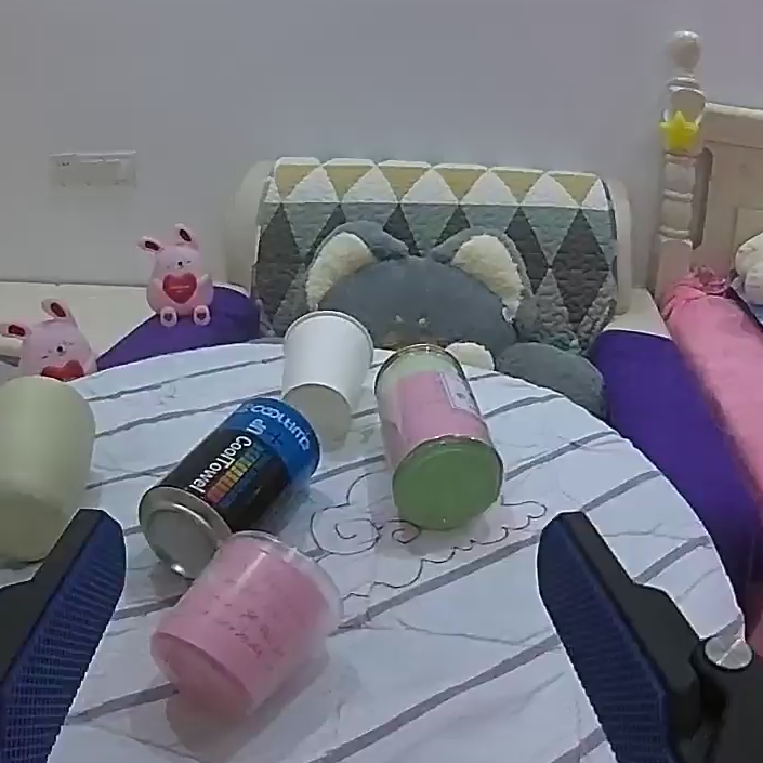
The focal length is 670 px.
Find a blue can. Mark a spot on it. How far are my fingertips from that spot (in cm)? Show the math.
Where the fingertips would meet: pixel (334, 533), depth ~ 12.9 cm
Blue can: pixel (264, 449), depth ~ 37.7 cm
Forward = object depth - fingertip depth = 37.7 - 12.9 = 24.8 cm
Right of the fingertips ~ -3.8 cm
Down from the fingertips ~ 2.1 cm
Distance = sqrt(forward**2 + right**2 + down**2) = sqrt(24.8**2 + (-3.8)**2 + 2.1**2) = 25.2 cm
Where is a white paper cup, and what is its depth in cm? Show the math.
Position in the image: (330, 346)
Edge pixels: (284, 364), (362, 389)
Span in pixels = sqrt((362 - 284)**2 + (389 - 364)**2) = 82 px
Real span ~ 6.0 cm
Depth = focal length * real span / span in pixels = 670 * 6.0 / 82 = 49.0 cm
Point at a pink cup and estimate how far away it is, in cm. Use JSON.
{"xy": [259, 610], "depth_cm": 26.3}
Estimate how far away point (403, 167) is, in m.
1.261
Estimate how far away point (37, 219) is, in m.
1.604
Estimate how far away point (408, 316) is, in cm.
105.0
